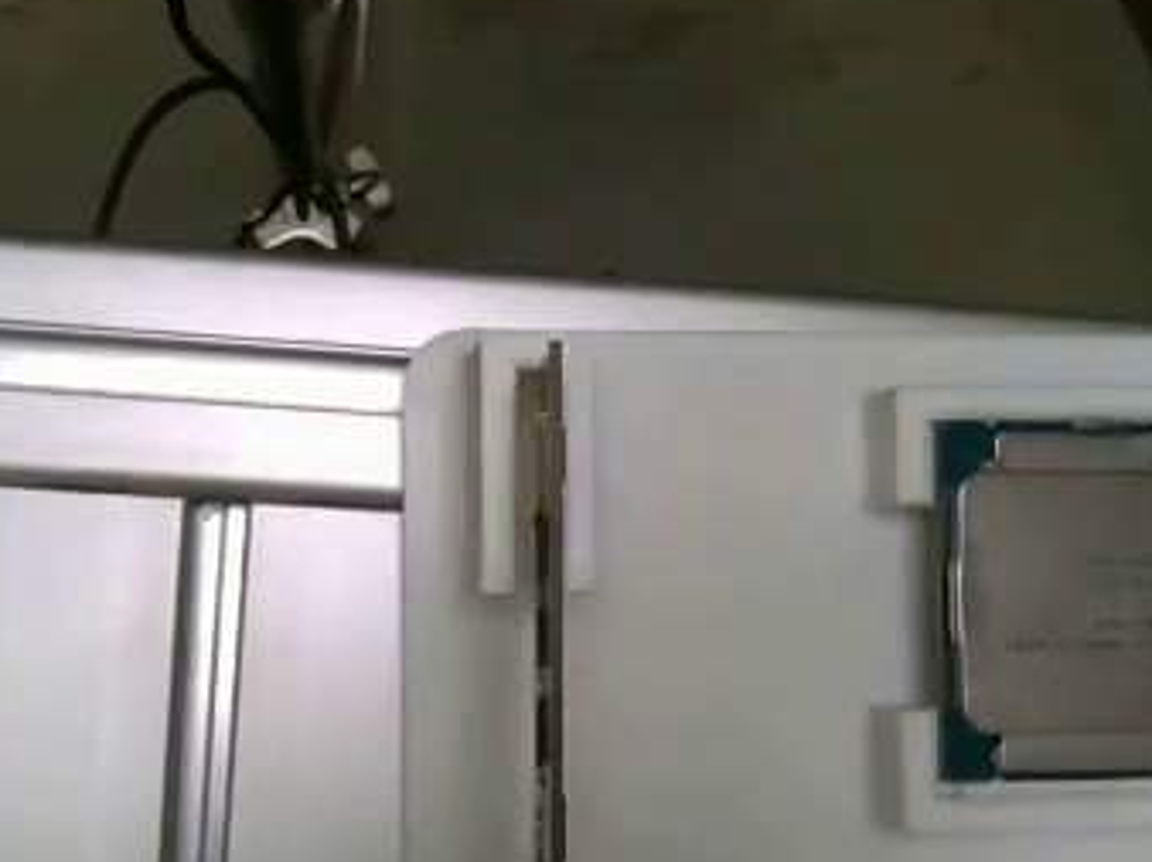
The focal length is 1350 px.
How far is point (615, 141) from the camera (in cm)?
108.2
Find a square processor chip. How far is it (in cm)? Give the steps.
Position in the image: (1092, 563)
Edge pixels: (1087, 424), (1087, 775)
Span in the image = 775 - 424 = 351 px
Actual span ≈ 5.1 cm
Distance = focal length * actual span / span in the image = 1350 * 5.1 / 351 = 19.6 cm
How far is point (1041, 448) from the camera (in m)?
0.196
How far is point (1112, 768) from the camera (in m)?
0.192
